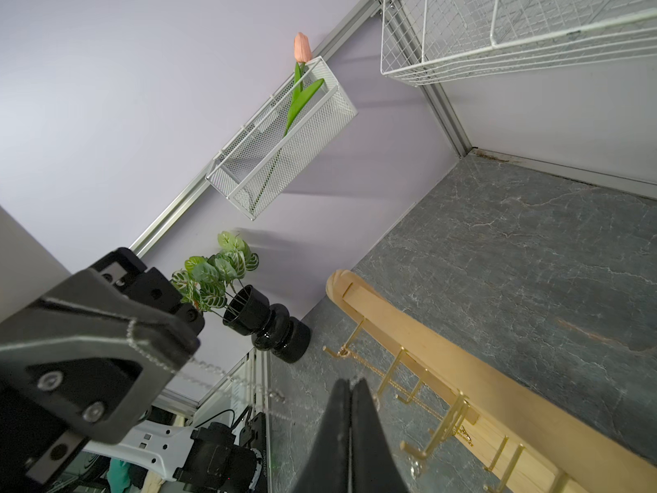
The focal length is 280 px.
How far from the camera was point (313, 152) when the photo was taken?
18.96 inches

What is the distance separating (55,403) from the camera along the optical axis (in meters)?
0.12

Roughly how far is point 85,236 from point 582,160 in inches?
36.79

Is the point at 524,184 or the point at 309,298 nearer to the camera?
the point at 524,184

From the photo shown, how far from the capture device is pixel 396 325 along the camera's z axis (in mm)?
159

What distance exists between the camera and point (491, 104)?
508 mm

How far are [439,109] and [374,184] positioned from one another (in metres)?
0.22

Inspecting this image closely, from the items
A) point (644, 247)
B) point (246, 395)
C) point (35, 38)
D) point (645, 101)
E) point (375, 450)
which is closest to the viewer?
point (375, 450)

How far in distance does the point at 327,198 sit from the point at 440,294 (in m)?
0.34

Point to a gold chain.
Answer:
[380,372]

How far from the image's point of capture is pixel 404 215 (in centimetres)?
73.5

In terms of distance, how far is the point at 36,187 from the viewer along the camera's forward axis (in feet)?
1.82

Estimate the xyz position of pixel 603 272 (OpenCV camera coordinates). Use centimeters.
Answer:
(34.7, 3.1, 32.5)

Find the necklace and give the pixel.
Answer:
(206, 368)

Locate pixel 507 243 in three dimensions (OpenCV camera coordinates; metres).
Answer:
(0.301, -0.006, 0.443)

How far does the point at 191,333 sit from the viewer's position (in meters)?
0.11

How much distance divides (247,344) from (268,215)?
0.37 metres

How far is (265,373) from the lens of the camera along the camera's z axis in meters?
0.70

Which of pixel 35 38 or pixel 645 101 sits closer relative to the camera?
pixel 645 101
